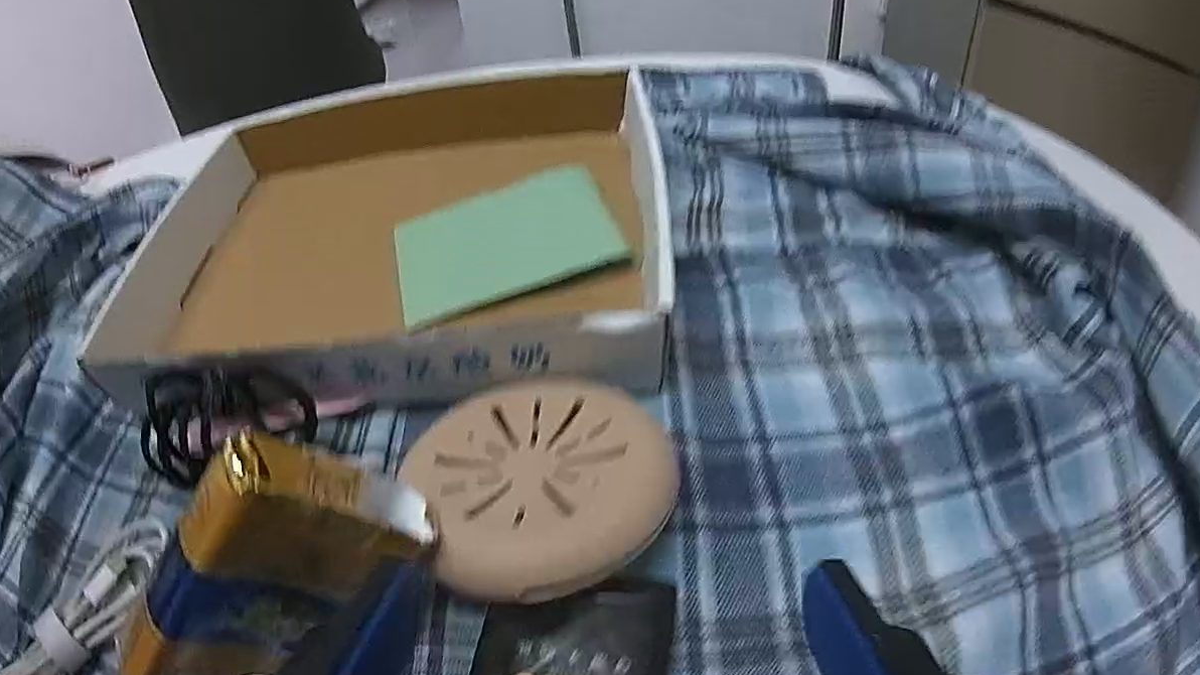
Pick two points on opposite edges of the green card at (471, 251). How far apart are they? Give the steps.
Real span ≈ 9.6 cm
Edge pixels: (397, 276), (606, 208)
Span in the image = sqrt((606 - 397)^2 + (276 - 208)^2) = 220 px
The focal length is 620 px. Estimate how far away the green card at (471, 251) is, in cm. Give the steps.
Distance from the camera = focal length * real span / span in the image = 620 * 9.6 / 220 = 27.1 cm
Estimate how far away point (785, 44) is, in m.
1.19
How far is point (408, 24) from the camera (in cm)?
267.0
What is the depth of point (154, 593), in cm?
11.0
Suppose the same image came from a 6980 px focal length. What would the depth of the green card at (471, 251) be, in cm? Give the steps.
Distance from the camera = focal length * real span / span in the image = 6980 * 9.6 / 220 = 304.6 cm
